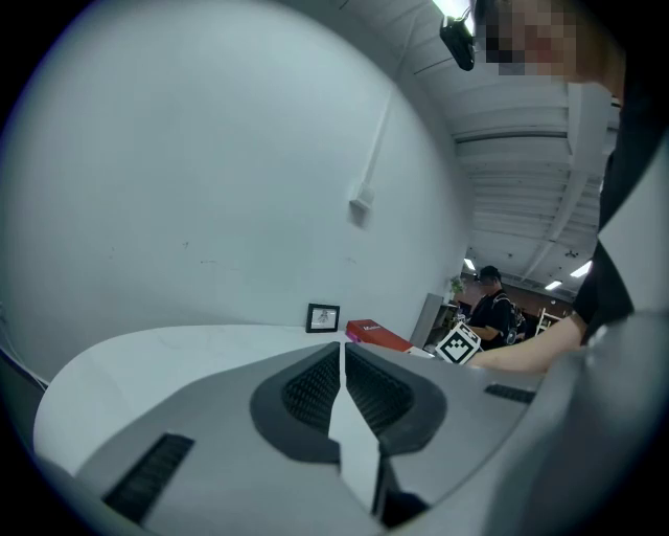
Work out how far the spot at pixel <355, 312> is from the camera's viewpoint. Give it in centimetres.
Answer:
76.8 cm
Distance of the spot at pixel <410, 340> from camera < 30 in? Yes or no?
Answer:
no
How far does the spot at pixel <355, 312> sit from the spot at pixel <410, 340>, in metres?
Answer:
0.867 m
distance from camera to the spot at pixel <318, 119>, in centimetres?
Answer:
45.7 cm
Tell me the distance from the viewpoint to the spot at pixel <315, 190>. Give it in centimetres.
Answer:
52.2 cm
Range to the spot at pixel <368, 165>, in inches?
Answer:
24.4 in
